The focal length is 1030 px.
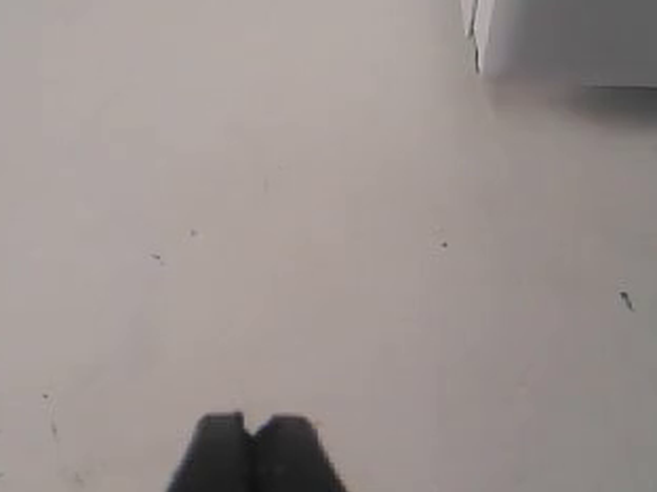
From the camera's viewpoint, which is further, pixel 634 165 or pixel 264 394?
pixel 634 165

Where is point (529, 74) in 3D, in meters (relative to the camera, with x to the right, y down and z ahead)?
(0.067, -0.058, 0.354)

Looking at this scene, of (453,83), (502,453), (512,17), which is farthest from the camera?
(453,83)

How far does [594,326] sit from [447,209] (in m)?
0.062

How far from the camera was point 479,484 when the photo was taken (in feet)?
0.877

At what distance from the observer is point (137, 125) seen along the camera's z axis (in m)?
0.370

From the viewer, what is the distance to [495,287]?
1.044 feet

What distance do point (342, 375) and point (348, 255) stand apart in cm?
4.8

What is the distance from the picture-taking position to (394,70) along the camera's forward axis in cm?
40.1

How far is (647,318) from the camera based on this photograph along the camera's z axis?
12.28 inches

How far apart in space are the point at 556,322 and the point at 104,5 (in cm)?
23.6

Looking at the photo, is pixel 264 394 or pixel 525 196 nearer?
pixel 264 394

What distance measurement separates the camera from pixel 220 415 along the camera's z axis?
0.906ft

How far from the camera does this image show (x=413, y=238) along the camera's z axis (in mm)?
332

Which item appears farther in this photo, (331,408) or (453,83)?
(453,83)

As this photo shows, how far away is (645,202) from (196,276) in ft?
0.488

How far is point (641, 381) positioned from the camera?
0.295 m

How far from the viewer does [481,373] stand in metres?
0.293

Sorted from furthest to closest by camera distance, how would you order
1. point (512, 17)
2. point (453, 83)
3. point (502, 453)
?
1. point (453, 83)
2. point (512, 17)
3. point (502, 453)

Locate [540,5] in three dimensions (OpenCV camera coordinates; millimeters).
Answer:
(66, -76, 332)

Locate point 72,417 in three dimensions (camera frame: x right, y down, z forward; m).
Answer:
(-0.069, 0.046, 0.275)

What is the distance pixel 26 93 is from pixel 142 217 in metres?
0.086

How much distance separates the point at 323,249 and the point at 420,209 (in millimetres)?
38
